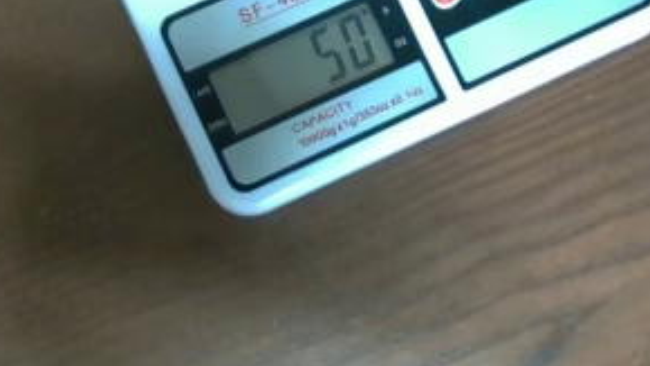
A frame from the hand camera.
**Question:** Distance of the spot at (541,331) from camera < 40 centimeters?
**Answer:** yes

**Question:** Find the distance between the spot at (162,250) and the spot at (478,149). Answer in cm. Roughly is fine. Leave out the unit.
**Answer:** 10

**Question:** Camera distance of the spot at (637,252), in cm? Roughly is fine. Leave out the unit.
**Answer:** 23

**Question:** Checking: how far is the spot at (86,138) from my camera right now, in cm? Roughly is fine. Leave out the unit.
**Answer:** 22

